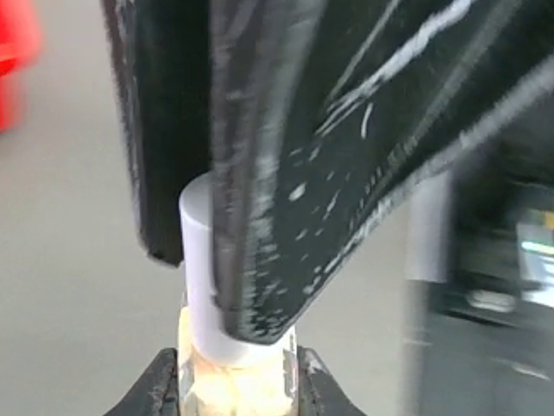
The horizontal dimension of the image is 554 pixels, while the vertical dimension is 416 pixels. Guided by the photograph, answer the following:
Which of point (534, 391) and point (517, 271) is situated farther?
point (517, 271)

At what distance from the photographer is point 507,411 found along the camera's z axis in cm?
40.9

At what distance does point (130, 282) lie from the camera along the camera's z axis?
409 mm

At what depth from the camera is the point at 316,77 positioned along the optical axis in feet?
0.238

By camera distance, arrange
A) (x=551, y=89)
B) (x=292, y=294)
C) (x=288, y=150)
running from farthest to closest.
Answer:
(x=551, y=89) > (x=292, y=294) > (x=288, y=150)

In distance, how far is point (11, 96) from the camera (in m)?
0.480

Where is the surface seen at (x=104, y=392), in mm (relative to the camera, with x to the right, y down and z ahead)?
(-97, 104, 360)

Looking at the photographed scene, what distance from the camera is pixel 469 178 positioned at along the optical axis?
479 mm

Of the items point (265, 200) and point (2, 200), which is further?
point (2, 200)

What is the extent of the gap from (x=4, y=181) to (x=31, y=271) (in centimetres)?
7.3

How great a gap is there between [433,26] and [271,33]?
0.025 metres

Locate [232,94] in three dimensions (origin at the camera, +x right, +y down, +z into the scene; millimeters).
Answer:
(-5, -12, 71)

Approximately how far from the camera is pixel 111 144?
47.4 centimetres

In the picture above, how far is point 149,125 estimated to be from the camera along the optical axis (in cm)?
9.1

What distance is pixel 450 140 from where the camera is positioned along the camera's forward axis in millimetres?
95

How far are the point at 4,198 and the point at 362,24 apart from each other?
0.399 m

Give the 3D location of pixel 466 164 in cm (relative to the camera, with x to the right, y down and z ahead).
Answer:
(13.3, -3.0, 48.6)

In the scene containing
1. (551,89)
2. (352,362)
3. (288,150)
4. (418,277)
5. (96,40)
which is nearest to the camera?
(288,150)

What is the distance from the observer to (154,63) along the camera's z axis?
0.282ft

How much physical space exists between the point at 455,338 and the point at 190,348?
0.354 meters

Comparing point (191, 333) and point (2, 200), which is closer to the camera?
point (191, 333)

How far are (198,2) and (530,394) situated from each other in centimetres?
40.2

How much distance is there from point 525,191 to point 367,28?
406 millimetres
